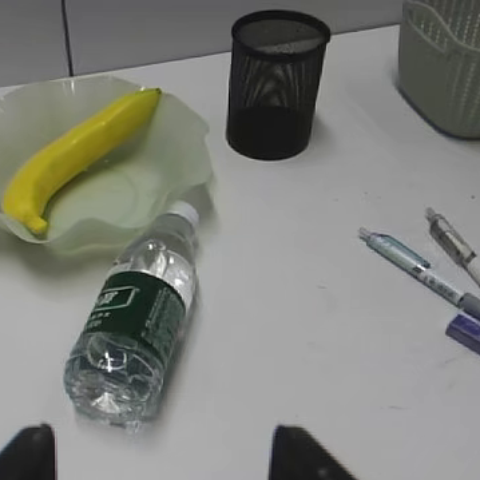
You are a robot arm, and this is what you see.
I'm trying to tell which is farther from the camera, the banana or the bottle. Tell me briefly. Farther: the banana
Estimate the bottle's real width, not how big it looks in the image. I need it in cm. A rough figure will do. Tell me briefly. My estimate is 6 cm.
